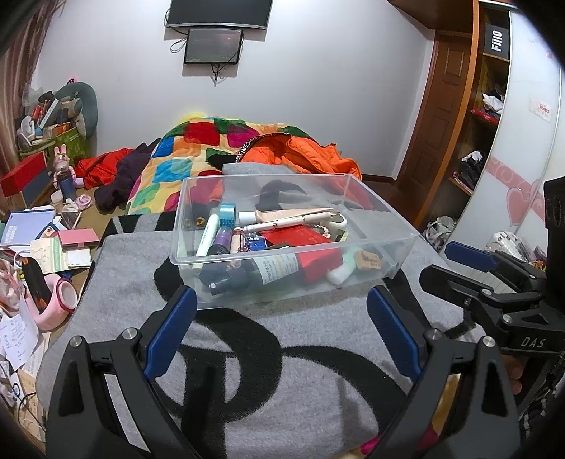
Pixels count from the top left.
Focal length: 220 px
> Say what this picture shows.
The picture shows a transparent bin of mixed household items in a cluttered bedroom, with black robotic gripper parts in the foreground.
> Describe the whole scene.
A clear plastic bin filled with assorted items, including bottles and tubes, sits on a grey cloth with black curved stripes. Behind it are a colourful patchwork cover and an orange garment, with a cluttered surface to the left and a brown door and shelves to the right. Black gripper parts with blue accents reach in from the bottom and the right.
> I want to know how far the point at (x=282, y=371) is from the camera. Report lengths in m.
0.16m.
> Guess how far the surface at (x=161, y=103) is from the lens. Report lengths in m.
1.30m.
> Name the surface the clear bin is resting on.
Grey cloth with black curved stripes
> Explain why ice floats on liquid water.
Ice floats because water expands as it freezes, making ice less dense than liquid water.
